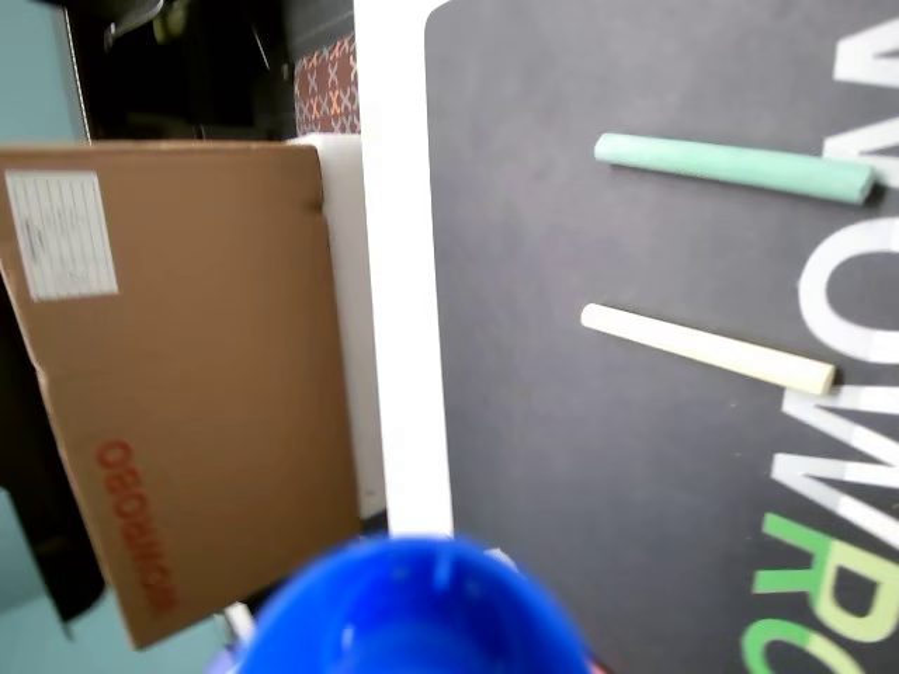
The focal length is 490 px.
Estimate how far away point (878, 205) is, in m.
0.124
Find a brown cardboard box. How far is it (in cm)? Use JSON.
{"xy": [166, 267], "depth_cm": 35.7}
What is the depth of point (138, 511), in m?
0.391
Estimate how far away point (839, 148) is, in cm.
12.8
